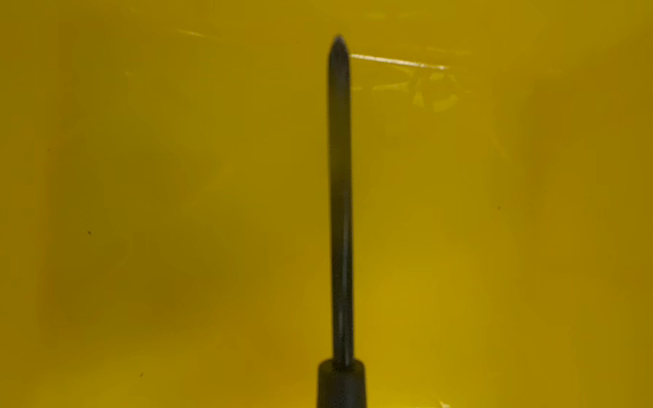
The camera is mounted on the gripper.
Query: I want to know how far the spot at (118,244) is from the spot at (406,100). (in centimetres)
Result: 10.0 cm
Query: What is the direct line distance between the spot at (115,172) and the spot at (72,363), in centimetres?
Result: 5.4 cm
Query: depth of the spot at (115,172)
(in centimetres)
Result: 15.2 cm
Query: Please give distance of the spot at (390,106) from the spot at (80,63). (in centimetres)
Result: 9.4 cm
